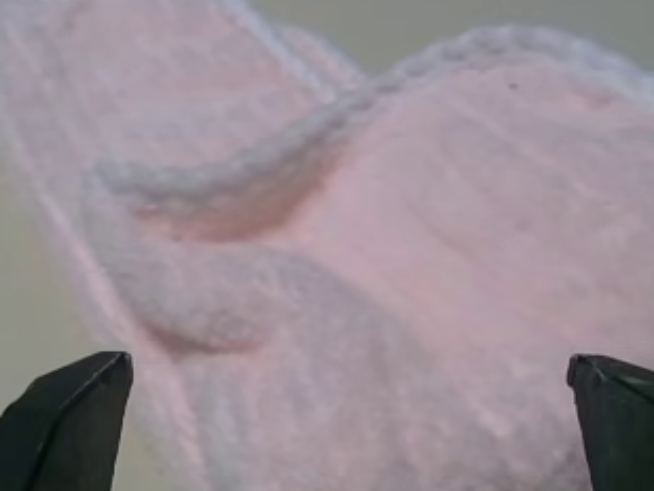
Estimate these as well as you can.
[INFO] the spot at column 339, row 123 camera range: 22 centimetres
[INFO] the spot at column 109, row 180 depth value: 21 centimetres
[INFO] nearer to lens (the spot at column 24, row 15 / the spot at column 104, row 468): the spot at column 104, row 468
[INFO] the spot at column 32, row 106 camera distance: 29 centimetres
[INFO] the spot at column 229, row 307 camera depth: 18 centimetres
